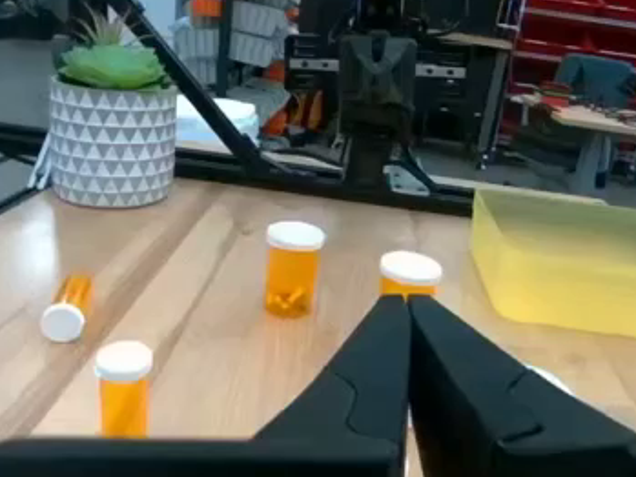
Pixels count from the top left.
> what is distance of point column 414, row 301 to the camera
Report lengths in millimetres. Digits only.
103
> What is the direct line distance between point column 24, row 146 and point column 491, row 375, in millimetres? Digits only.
821
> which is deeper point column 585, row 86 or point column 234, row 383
point column 585, row 86
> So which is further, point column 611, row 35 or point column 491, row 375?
point column 611, row 35
